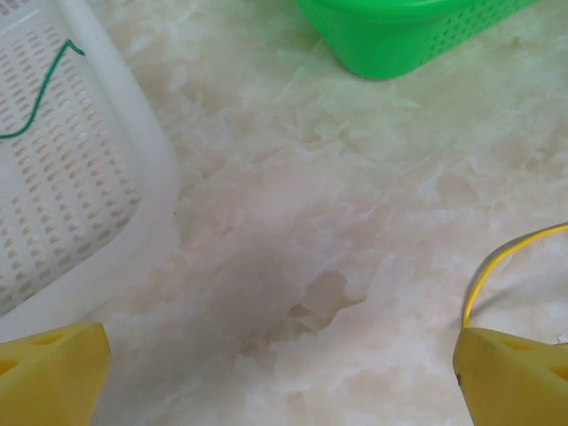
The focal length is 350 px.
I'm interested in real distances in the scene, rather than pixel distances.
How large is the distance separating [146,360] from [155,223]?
13.0 cm

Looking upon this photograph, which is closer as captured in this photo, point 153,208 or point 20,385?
point 20,385

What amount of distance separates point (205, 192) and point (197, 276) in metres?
0.058

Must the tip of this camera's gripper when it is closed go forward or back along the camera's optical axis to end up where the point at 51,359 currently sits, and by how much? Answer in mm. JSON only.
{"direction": "back", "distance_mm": 20}

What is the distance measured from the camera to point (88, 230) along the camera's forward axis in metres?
0.241

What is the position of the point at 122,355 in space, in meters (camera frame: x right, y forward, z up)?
(-0.097, 0.217, -0.087)

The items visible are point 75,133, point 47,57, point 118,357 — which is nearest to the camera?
point 118,357

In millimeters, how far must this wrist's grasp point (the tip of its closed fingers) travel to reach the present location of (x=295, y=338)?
117

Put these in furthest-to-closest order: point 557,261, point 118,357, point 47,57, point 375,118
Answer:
point 47,57 → point 375,118 → point 118,357 → point 557,261

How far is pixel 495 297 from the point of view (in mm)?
193

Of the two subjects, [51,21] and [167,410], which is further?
[51,21]

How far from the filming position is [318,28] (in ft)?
0.806

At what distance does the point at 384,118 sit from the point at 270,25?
12.3cm

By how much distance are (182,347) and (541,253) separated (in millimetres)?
217

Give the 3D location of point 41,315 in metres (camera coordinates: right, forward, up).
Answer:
(-0.084, 0.122, -0.035)

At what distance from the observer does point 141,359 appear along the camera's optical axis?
0.703 feet

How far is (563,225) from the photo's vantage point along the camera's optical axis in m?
0.198

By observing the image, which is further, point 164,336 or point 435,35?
point 164,336

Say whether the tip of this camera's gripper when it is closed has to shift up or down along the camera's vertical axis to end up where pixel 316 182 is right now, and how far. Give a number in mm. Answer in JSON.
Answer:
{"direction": "up", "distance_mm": 56}

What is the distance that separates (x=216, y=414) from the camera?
19.8 centimetres

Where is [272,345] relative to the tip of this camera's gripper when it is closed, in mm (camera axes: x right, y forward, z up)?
(-4, 111, -42)

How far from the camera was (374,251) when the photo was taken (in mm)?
211

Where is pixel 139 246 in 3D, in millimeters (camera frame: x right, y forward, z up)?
(-49, 123, -11)

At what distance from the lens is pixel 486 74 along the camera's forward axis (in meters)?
0.235

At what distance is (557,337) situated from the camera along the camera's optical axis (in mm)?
183

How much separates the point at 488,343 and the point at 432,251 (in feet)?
0.436

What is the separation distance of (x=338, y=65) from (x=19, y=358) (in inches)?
9.90
